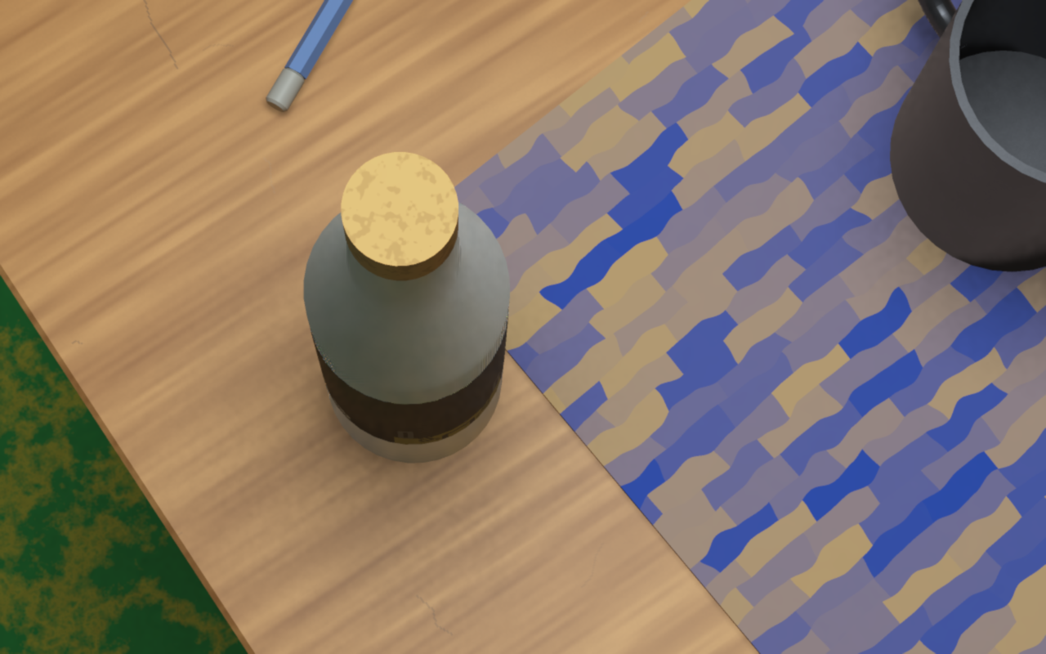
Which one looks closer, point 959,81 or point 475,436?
point 959,81

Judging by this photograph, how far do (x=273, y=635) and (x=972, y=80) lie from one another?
0.309 meters

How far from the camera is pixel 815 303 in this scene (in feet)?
2.926

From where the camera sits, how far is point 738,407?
88.4 centimetres

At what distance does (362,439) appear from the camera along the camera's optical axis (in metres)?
0.862

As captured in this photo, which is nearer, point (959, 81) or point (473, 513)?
point (959, 81)

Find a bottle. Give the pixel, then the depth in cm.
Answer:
(409, 311), 70.6 cm

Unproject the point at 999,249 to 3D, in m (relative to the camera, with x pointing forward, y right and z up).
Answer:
(0.869, 0.160, 0.026)

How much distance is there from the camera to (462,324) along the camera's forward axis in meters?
0.726

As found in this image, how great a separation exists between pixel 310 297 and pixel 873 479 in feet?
0.768

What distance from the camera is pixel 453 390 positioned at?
0.762 m

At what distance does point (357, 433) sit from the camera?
858 mm

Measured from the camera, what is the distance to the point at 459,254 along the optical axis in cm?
70.1

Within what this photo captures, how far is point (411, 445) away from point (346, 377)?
0.092m

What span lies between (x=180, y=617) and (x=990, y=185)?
109.5 cm

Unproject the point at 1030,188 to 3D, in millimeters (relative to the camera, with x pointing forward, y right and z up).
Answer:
(797, 156, 43)

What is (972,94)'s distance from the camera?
2.967 ft
